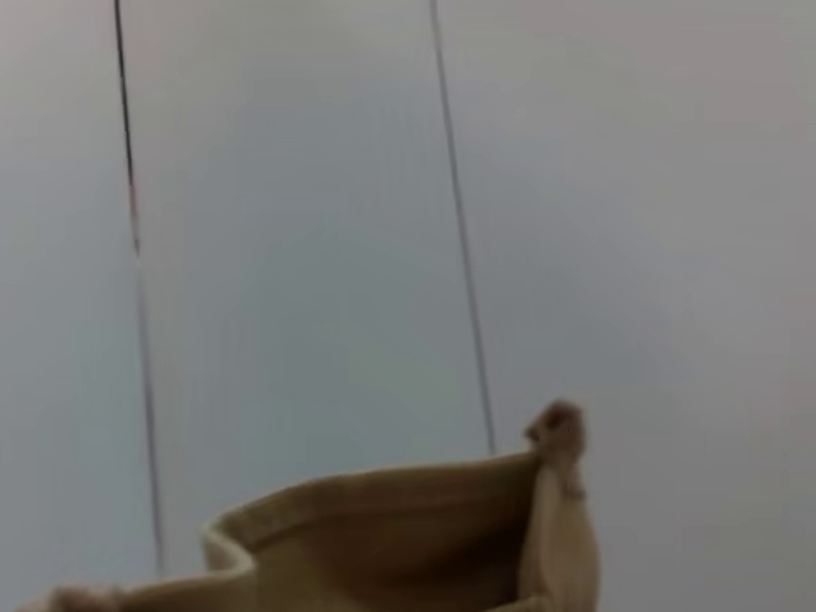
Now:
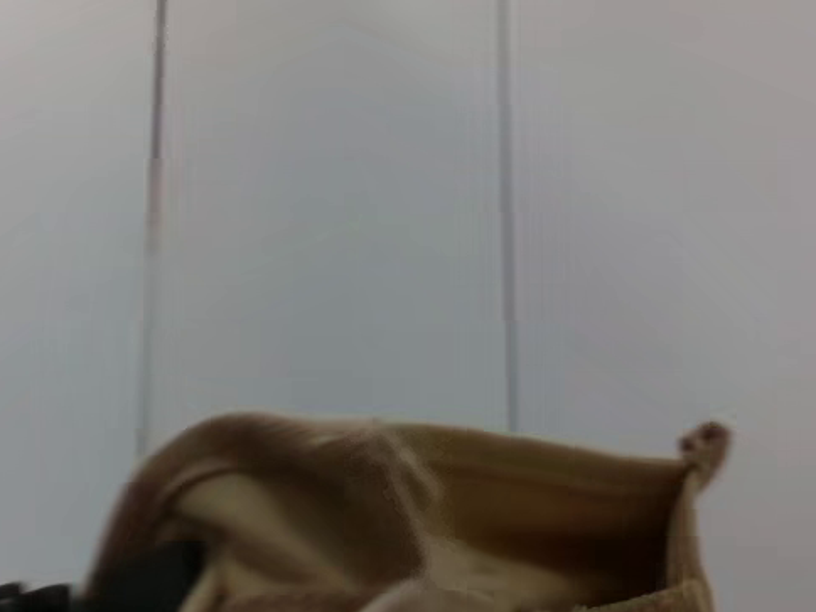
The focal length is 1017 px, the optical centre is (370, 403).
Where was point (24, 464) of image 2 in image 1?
[59, 474]
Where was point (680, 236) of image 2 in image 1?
[624, 203]
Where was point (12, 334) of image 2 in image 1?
[33, 357]
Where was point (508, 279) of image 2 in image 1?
[478, 257]
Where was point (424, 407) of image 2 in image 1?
[416, 381]
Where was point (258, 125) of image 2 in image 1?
[236, 135]
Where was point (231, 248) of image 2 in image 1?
[225, 253]
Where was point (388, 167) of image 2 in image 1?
[359, 164]
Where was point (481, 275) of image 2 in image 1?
[453, 256]
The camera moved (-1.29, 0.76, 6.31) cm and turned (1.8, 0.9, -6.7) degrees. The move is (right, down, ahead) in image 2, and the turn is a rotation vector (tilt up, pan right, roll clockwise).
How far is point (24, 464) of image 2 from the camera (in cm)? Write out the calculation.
In image 1: (59, 474)
Lens distortion: small
With the camera's turn undone = (59, 474) rotated by (-1.8, -0.9, 6.7) degrees = (33, 469)
Shift in x = 33 - 24 = 9 px, too small to triangulate
Depth by eye: about 84.0 cm
